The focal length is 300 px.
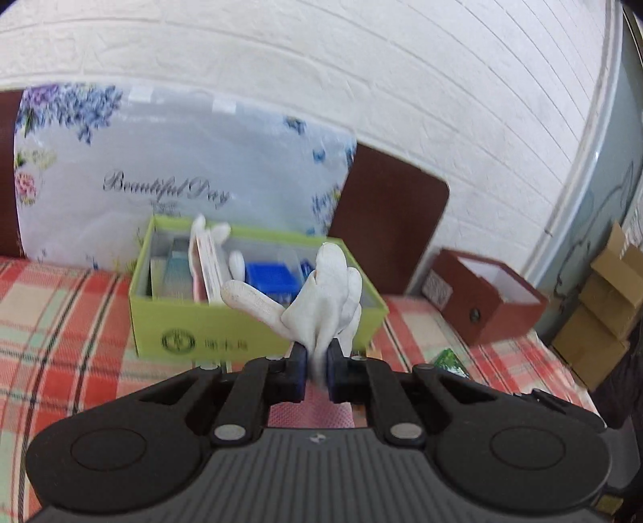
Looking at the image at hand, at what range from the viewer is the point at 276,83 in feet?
1.06

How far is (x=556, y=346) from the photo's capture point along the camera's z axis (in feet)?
3.51

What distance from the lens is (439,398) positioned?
0.07m

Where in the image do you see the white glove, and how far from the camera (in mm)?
(321, 297), 150 mm

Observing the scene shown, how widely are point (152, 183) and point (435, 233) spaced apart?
0.49 m

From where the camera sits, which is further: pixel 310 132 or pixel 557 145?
pixel 557 145

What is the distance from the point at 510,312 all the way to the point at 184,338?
0.52 meters

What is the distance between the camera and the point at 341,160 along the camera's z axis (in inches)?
15.21

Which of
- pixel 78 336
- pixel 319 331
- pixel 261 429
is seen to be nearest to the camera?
pixel 261 429

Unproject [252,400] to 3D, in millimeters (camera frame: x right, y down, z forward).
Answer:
(-17, 34, 74)

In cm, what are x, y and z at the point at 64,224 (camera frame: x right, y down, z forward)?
(-34.5, -6.5, 29.5)

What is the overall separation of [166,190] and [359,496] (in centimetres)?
37.8

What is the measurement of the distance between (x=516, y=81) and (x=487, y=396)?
2.073 feet

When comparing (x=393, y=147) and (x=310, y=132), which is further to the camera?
(x=393, y=147)

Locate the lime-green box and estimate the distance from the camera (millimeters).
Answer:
(224, 334), 278 millimeters

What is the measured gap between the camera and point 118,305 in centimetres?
30.5

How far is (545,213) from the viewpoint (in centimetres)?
65.0

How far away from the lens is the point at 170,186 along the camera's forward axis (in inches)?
13.02

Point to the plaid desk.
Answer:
(60, 322)

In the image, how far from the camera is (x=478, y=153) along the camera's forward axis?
1.556ft
